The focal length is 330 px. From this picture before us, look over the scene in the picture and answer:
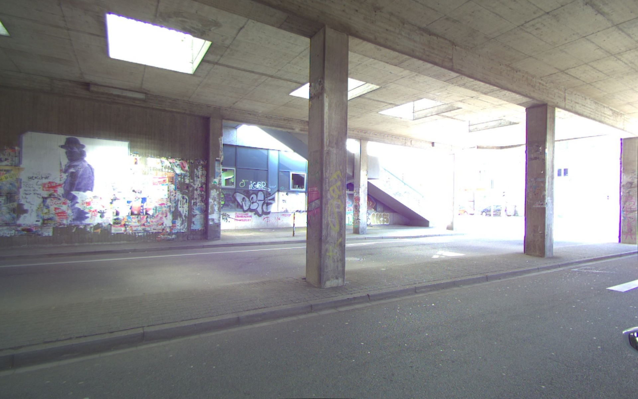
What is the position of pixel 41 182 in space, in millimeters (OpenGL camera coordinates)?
(-8433, 562, -9864)

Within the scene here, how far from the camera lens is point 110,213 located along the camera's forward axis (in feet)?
35.3

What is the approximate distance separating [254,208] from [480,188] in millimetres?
45917

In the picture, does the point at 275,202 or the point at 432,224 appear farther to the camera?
the point at 432,224

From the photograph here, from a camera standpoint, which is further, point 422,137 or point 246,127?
point 422,137

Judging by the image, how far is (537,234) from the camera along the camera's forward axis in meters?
8.98

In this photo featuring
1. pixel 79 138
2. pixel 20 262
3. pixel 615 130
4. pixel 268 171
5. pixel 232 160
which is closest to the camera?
pixel 20 262

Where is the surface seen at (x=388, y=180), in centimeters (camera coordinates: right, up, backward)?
(400, 124, -1935)

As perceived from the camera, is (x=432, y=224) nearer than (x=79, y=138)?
No

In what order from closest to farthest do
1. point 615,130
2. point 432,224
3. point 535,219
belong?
point 535,219
point 615,130
point 432,224

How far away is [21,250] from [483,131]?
59.5ft

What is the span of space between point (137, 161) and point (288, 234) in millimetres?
6252

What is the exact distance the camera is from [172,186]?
38.5 ft

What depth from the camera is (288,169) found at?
58.9 ft

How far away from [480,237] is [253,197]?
1103 centimetres

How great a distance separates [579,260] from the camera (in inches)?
336

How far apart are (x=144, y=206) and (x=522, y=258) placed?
11603 millimetres

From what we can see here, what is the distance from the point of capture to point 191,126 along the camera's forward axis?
12.0 m

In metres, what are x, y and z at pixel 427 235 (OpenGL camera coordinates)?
(4.95, -1.54, -15.33)

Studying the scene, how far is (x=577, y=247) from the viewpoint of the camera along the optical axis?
10.6 meters

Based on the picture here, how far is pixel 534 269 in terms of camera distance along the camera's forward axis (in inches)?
288

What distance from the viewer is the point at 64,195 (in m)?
10.2

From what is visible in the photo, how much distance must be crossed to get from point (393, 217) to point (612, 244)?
11.9 m
